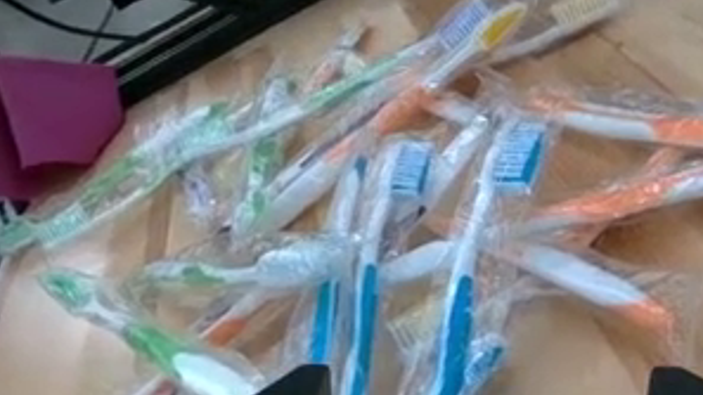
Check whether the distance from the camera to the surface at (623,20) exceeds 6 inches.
yes
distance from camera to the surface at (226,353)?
11.4 inches
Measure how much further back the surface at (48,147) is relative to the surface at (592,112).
11.0 inches
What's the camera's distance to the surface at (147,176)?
19.5 inches
